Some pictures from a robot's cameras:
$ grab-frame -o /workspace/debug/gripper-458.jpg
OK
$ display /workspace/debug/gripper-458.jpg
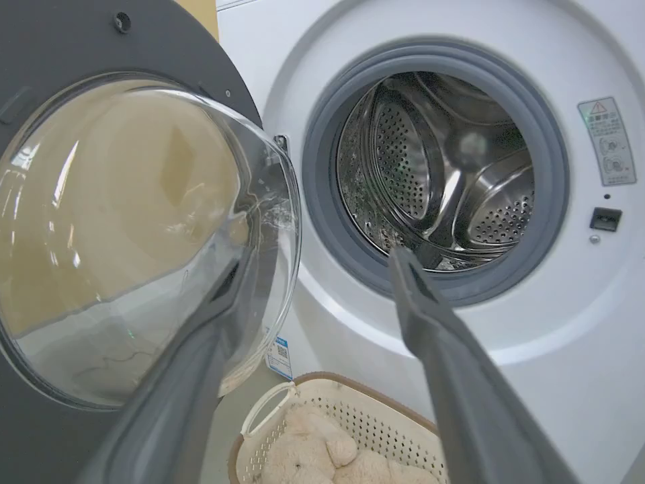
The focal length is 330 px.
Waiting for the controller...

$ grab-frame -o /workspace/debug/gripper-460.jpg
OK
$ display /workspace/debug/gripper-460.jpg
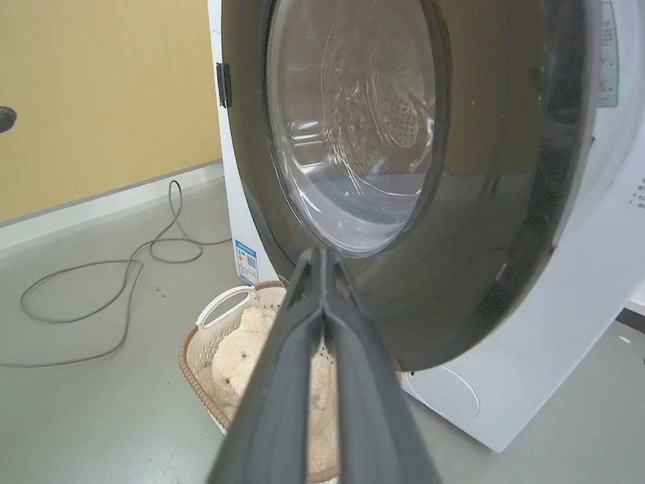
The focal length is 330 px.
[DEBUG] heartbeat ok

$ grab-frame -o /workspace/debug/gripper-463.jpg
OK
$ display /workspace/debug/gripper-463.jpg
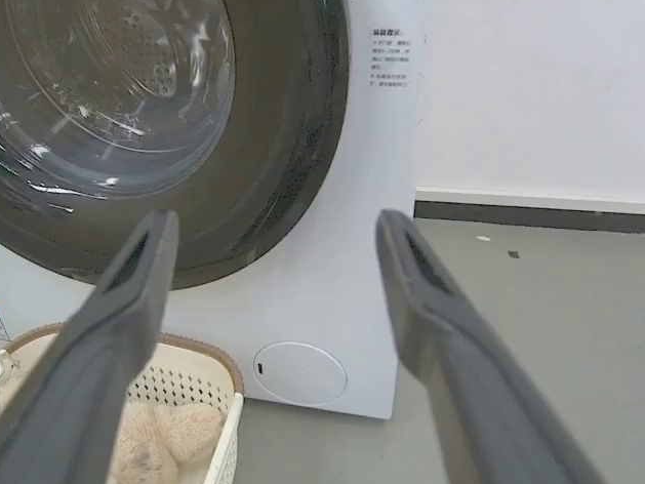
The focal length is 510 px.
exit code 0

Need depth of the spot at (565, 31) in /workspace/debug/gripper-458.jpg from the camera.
Approximately 283 millimeters.

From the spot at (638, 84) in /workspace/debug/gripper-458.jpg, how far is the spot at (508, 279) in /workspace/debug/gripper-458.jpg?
The distance is about 227 millimeters.

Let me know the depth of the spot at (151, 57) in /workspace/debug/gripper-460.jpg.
Close to 969 millimeters.

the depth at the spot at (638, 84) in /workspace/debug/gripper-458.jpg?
Roughly 262 millimeters from the viewpoint.

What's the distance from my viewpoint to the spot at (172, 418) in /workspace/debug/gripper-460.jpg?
Somewhere near 549 millimeters.

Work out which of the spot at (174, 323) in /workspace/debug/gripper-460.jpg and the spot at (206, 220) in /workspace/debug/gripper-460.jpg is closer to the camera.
the spot at (174, 323) in /workspace/debug/gripper-460.jpg

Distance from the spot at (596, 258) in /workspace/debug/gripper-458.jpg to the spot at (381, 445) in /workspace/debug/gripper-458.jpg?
429 millimeters or so.

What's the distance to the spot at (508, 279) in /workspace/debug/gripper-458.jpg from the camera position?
Maybe 397 millimeters.

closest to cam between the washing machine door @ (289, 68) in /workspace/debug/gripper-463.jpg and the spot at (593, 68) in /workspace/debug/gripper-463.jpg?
The washing machine door @ (289, 68) in /workspace/debug/gripper-463.jpg is closer.

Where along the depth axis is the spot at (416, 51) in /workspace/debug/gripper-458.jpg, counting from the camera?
Maybe 362 millimeters.

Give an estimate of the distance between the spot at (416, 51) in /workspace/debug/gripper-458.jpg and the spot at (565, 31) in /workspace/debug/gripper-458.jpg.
My estimate is 140 millimeters.

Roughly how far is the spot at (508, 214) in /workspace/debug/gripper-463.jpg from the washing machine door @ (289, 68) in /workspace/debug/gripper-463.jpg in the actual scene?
Just about 784 millimeters.

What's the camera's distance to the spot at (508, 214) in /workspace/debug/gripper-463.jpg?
Somewhere near 1058 millimeters.

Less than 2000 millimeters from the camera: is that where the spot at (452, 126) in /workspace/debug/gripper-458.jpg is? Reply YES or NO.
YES

